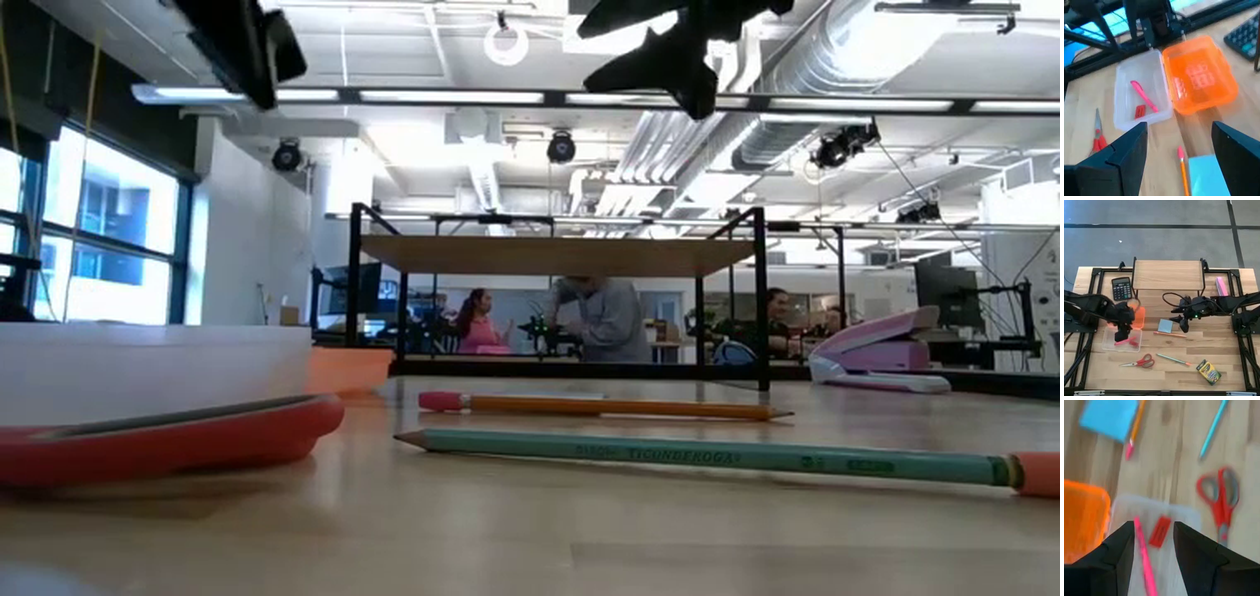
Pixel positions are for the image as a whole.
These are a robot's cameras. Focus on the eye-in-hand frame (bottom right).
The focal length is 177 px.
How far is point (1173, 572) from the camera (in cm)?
29.0
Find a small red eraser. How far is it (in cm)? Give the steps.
Location: (1159, 531)
Opposite edges: (1153, 546), (1166, 516)
Apparent span = sqrt((1166 - 1153)^2 + (546 - 516)^2) = 33 px
Real span: about 5.2 cm
Depth = focal length * real span / apparent span = 177 * 5.2 / 33 = 27.9 cm
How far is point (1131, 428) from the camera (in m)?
0.299
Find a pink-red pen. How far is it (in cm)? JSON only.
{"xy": [1143, 558], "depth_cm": 28.4}
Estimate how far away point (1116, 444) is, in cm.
29.4
